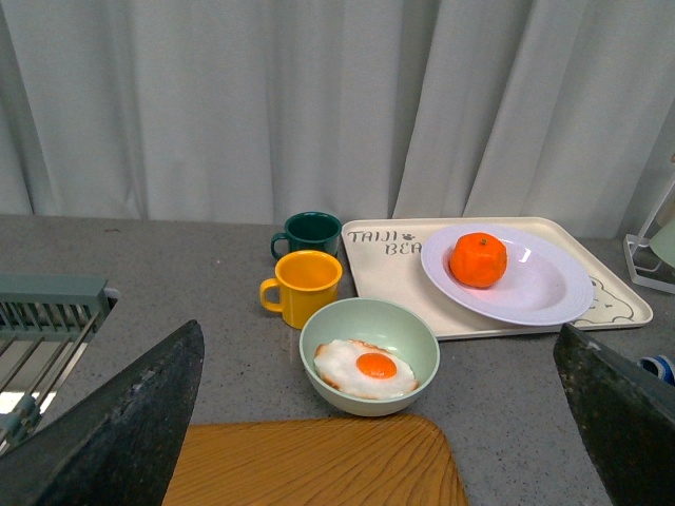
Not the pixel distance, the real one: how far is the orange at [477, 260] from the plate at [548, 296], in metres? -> It's about 0.119m.
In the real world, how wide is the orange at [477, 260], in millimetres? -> Best guess: 71mm.
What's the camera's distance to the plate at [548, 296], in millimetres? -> Approximately 566mm.
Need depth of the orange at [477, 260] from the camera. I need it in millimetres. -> 542mm, roughly.
